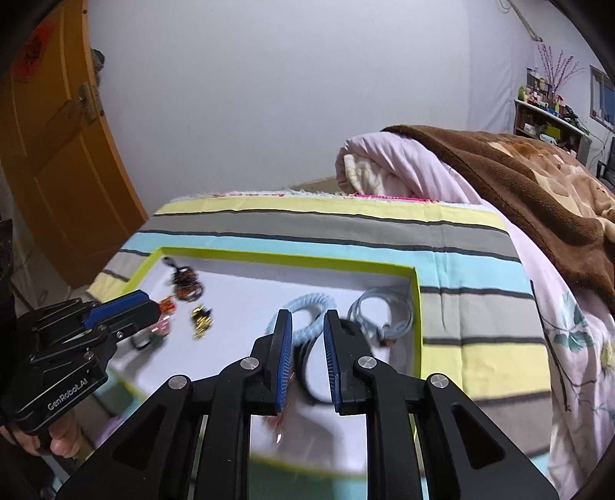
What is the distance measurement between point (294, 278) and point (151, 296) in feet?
0.571

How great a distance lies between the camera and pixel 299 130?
1.097m

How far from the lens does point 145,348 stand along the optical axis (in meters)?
0.181

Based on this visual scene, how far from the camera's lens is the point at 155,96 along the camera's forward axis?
2.576ft

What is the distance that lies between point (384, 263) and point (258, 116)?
1.125 metres

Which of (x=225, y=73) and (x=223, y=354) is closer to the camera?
(x=223, y=354)

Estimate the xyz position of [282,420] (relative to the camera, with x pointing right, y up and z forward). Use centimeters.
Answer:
(-1.6, -10.9, 13.1)

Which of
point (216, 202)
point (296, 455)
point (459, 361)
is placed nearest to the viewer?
point (296, 455)

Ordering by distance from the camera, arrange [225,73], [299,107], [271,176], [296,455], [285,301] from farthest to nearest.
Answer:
[271,176] → [299,107] → [225,73] → [285,301] → [296,455]

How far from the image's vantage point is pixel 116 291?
248 mm

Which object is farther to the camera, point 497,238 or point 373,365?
point 497,238

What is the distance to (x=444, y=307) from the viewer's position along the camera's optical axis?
6.84 inches

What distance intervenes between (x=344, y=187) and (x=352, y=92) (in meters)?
0.750

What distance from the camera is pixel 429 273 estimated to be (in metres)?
0.203

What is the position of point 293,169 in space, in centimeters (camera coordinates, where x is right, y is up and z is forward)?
(-6.8, 48.9, 123.7)

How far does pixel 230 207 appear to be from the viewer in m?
0.345

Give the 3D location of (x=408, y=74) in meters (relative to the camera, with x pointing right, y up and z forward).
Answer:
(0.575, 1.032, 0.933)

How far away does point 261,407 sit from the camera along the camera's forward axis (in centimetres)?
6.3

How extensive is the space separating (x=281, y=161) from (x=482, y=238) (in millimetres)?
1144

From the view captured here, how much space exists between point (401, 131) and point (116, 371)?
2.291 ft

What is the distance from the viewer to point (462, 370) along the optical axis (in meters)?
0.131

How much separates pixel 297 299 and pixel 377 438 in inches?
6.31

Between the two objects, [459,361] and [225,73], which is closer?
[459,361]
